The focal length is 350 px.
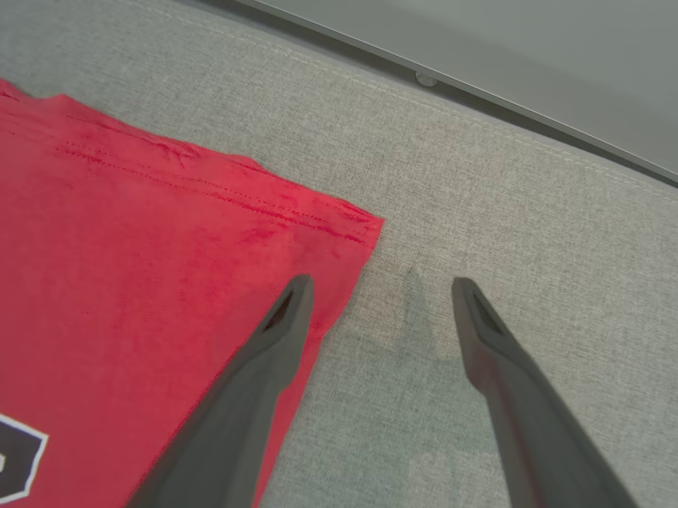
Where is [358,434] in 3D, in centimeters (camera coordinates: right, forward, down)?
(0.9, 16.2, 8.5)

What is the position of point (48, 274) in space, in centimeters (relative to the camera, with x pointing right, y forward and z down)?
(-13.2, 16.4, 0.9)

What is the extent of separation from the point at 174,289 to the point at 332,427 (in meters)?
0.097

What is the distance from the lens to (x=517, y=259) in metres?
0.172

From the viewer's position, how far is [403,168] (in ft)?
0.584

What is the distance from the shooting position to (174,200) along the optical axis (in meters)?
0.170

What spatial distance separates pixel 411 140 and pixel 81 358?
0.188 m

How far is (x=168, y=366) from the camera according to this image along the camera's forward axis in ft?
0.525

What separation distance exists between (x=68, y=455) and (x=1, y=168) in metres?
0.134

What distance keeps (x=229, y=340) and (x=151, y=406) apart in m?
0.044

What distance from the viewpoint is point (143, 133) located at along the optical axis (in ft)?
0.573

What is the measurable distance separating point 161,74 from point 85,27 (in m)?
0.051

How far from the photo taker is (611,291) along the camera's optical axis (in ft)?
0.565

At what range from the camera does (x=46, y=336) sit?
0.527ft

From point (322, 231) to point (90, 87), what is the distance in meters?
0.136

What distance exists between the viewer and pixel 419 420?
0.533 ft

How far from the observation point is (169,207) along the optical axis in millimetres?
170

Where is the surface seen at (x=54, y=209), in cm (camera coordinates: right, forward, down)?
(-13.2, 16.7, -2.1)
